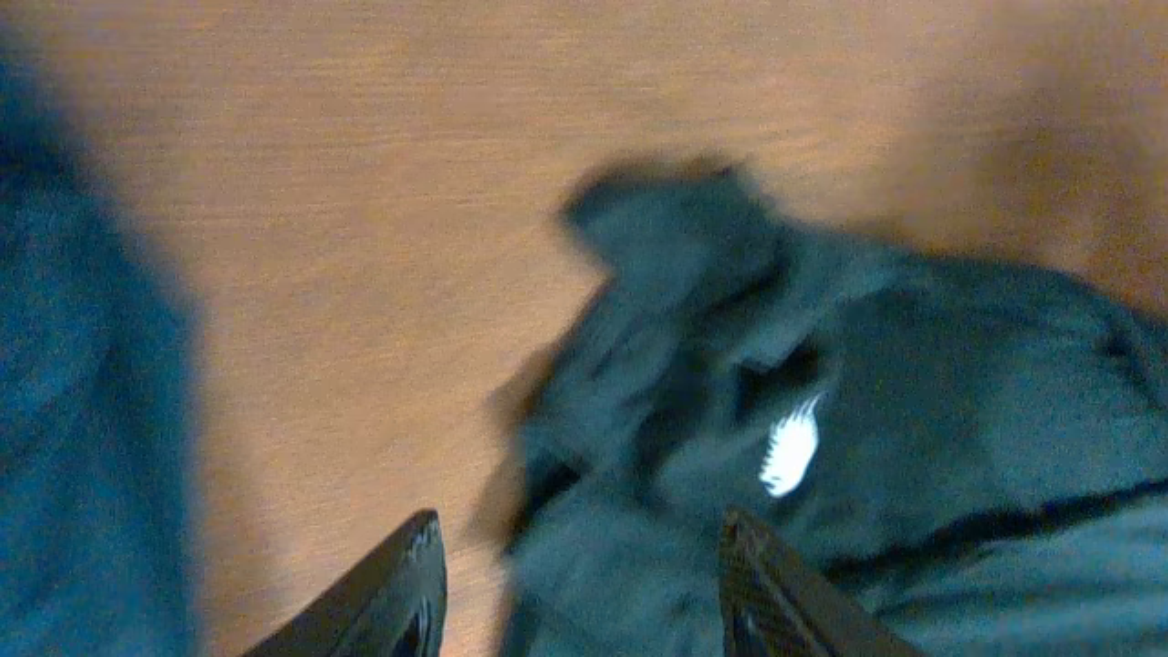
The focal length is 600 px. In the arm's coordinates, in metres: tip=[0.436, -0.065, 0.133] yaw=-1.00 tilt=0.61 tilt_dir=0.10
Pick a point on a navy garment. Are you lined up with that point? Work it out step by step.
Navy garment: at (975, 510)
Where the gripper would land if it went straight down: (471, 441)
Gap right in the picture: about 0.263 m
Gap up in the picture: about -0.042 m
Picture right, in the arm's axes = (cos(yaw), sin(yaw)) = (cos(-1.00), sin(-1.00)) = (0.540, -0.841)
Picture up, in the arm's axes = (-sin(yaw), cos(yaw)) = (0.841, 0.540)
Move = gap right * picture right + gap up * picture up = 0.263 * (0.540, -0.841) + (-0.042) * (0.841, 0.540) = (0.107, -0.244) m
Target = tip + move = (0.436, -0.065) + (0.107, -0.244) = (0.543, -0.309) m
Length of the move = sqrt(0.107^2 + (-0.244)^2) = 0.266 m
Lined up (within 0.02 m)? 0.266 >= 0.02, so no
